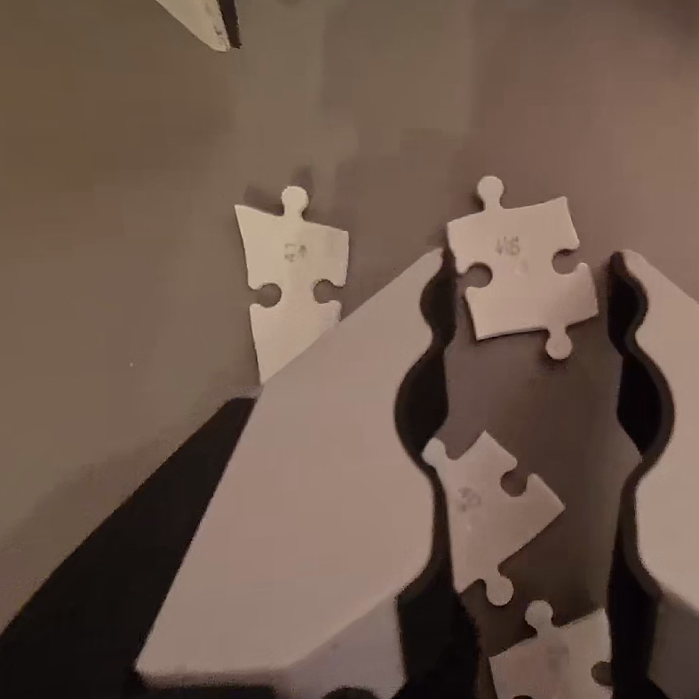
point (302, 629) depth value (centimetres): 7
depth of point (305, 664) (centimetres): 7
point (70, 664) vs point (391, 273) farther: point (391, 273)
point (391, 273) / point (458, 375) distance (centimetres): 3
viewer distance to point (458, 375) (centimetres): 15
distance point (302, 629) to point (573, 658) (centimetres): 9
